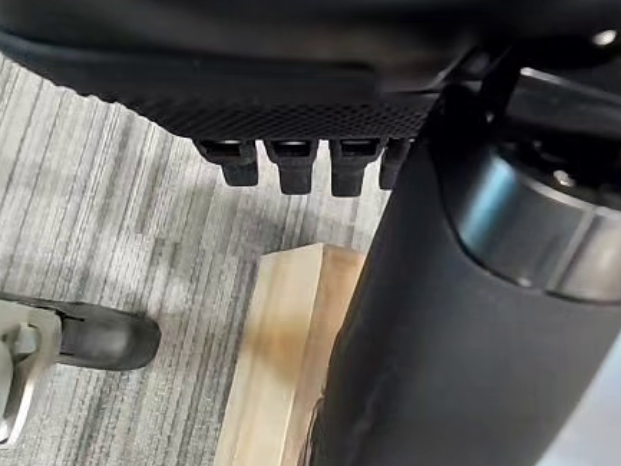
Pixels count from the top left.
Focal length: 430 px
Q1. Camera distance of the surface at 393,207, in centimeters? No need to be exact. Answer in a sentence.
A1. Relative to the camera, the surface at 393,207 sits at a depth of 7 cm.

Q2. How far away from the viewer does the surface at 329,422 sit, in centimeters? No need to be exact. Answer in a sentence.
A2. In camera coordinates, the surface at 329,422 has a depth of 8 cm.

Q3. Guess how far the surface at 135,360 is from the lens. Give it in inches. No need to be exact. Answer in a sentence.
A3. The surface at 135,360 is at a depth of 20 in.

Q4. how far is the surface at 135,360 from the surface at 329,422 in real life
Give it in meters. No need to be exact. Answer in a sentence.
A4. The 3D distance between the surface at 329,422 and the surface at 135,360 comes to 0.48 m.

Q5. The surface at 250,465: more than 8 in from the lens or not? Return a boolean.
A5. True

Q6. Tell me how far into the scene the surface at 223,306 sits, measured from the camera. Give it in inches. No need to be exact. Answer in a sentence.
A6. Looking through the camera, the surface at 223,306 is about 22 in away.

